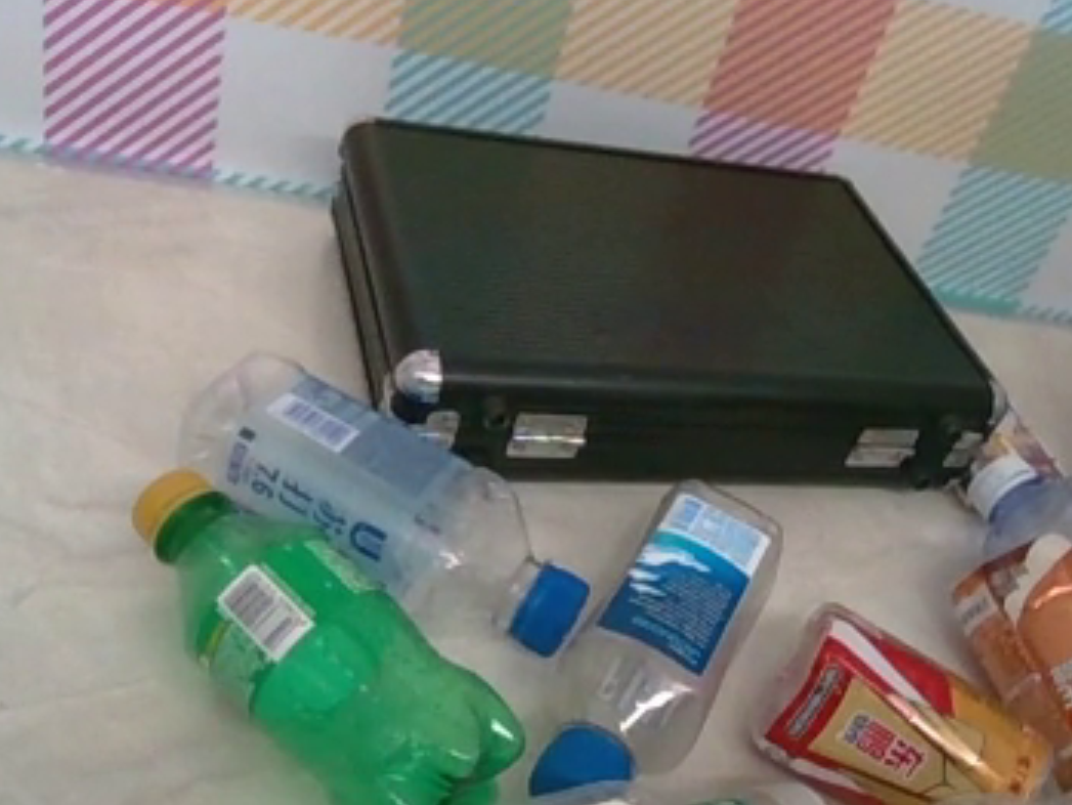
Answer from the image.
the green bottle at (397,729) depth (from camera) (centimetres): 36
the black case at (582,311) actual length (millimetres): 305
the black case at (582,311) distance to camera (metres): 0.53
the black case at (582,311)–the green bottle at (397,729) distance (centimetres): 23
